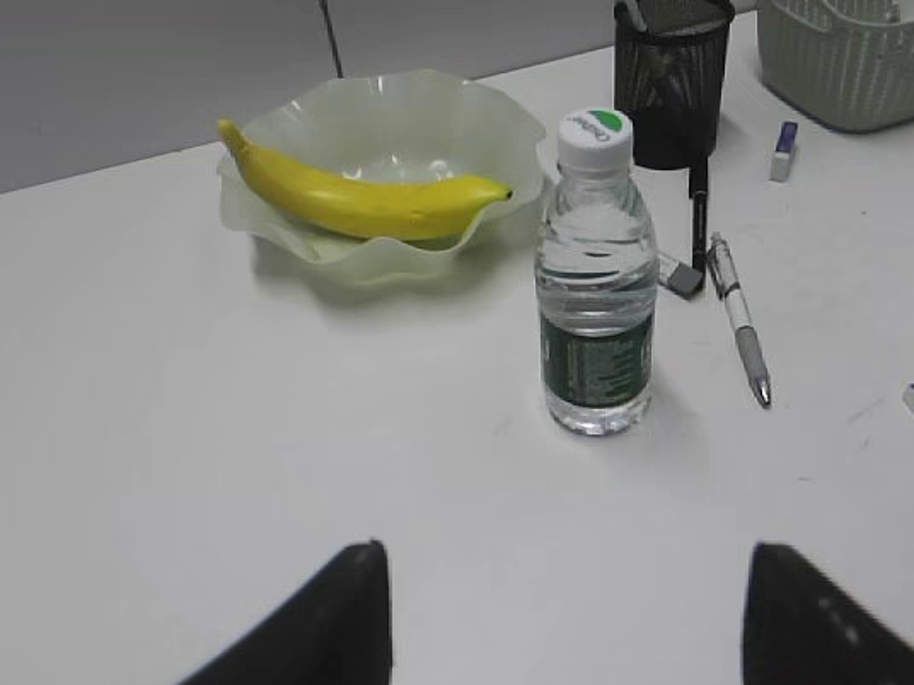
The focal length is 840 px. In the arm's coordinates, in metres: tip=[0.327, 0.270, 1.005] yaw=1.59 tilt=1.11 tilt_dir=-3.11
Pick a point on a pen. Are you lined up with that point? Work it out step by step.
Pen: pixel (722, 264)
Spot straight below the gripper: below the image
Error right in the image ≈ 0.100 m
Error up in the image ≈ 0.352 m
Image right, in the arm's axes = (cos(yaw), sin(yaw)) = (cos(1.59), sin(1.59)) = (-0.019, 1.000)
Image up, in the arm's axes = (-sin(yaw), cos(yaw)) = (-1.000, -0.019)
Move = error right · image right + error up · image up = 0.100 · (-0.019, 1.000) + 0.352 · (-1.000, -0.019) = (-0.354, 0.093) m
Target = tip + move = (0.327, 0.270) + (-0.354, 0.093) = (-0.027, 0.363) m
Length of the move = √((-0.354)² + 0.093²) = 0.366 m
Lined up (within 0.02 m)? 0.366 ≥ 0.02, so no
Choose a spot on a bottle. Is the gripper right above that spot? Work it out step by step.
Bottle: pixel (597, 259)
Spot straight below the gripper: below the image
Error right in the image ≈ 0.015 m
Error up in the image ≈ 0.229 m
Image right, in the arm's axes = (cos(yaw), sin(yaw)) = (cos(1.59), sin(1.59)) = (-0.019, 1.000)
Image up, in the arm's axes = (-sin(yaw), cos(yaw)) = (-1.000, -0.019)
Move = error right · image right + error up · image up = 0.015 · (-0.019, 1.000) + 0.229 · (-1.000, -0.019) = (-0.229, 0.011) m
Target = tip + move = (0.327, 0.270) + (-0.229, 0.011) = (0.098, 0.281) m
Length of the move = √((-0.229)² + 0.011²) = 0.229 m
Lined up (within 0.02 m)? 0.229 ≥ 0.02, so no
